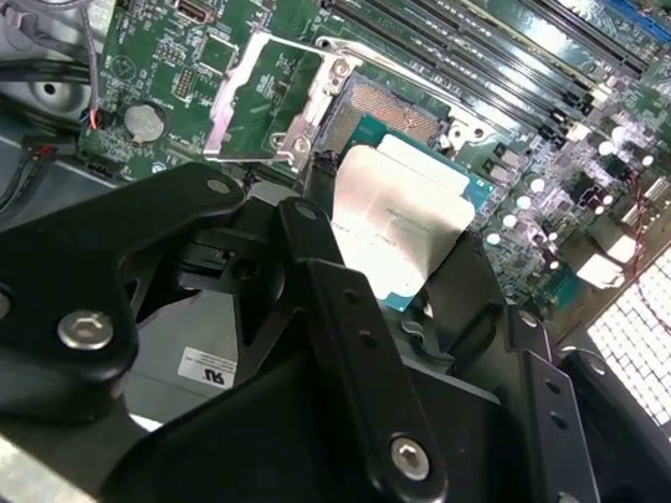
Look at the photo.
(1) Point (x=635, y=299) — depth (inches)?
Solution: 10.5 in
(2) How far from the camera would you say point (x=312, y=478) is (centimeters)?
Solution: 6.4 cm
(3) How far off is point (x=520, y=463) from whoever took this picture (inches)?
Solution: 3.0 in
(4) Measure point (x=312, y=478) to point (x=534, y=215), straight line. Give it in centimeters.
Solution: 26.4 cm
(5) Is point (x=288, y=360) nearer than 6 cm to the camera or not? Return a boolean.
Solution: false
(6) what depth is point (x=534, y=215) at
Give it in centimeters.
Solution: 29.1 cm
